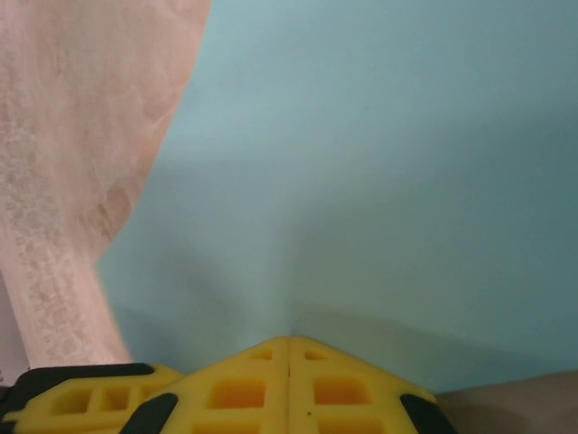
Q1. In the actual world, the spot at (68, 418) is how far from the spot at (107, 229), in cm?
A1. About 9.2 centimeters, straight-line.

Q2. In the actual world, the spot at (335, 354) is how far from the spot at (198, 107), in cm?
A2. About 7.4 centimeters, straight-line.

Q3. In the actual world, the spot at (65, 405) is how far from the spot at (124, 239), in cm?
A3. About 7.2 centimeters, straight-line.

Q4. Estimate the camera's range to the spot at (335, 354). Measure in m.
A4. About 0.079 meters from the camera.

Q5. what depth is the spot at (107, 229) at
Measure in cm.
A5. I'd estimate 16.9 centimeters.

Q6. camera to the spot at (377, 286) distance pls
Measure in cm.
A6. Maybe 7.1 centimeters.

